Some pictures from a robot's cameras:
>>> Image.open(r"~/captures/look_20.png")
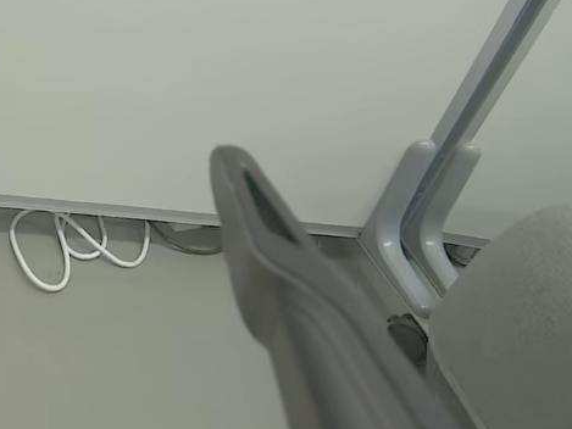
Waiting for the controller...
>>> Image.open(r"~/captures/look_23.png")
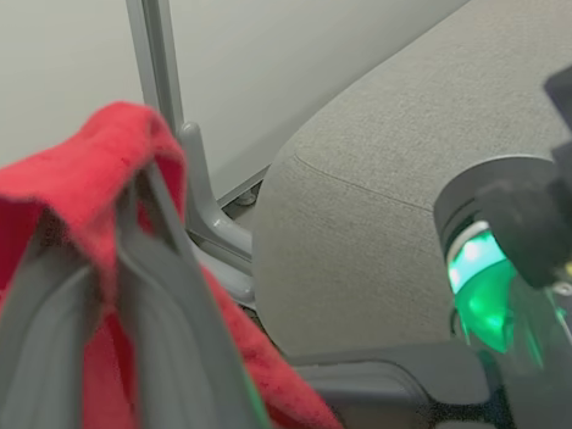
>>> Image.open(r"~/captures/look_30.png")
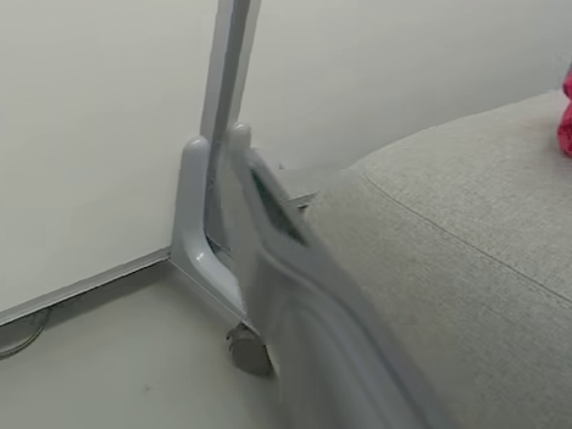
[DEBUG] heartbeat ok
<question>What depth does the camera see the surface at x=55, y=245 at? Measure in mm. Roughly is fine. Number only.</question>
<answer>651</answer>
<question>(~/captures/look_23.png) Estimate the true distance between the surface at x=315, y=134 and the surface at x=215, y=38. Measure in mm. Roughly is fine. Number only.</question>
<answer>294</answer>
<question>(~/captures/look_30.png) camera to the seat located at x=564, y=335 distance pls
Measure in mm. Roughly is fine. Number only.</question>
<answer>438</answer>
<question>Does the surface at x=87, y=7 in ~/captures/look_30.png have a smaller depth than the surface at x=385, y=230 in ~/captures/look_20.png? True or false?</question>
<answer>true</answer>
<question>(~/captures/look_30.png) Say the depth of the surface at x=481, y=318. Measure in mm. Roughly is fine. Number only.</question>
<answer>465</answer>
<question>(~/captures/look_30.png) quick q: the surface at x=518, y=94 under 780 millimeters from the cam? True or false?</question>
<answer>false</answer>
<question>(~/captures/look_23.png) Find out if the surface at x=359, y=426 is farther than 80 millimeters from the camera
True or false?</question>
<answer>true</answer>
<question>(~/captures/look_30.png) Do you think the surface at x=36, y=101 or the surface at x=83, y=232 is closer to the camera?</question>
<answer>surface at x=36, y=101</answer>
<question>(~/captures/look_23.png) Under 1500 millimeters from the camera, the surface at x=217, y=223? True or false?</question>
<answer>true</answer>
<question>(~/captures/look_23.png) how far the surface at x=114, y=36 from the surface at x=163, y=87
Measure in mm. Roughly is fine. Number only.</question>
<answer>125</answer>
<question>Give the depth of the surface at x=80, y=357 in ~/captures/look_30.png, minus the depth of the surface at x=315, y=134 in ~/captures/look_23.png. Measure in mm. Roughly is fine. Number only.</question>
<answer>117</answer>
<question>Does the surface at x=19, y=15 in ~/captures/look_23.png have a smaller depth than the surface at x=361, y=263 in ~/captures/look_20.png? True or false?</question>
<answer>true</answer>
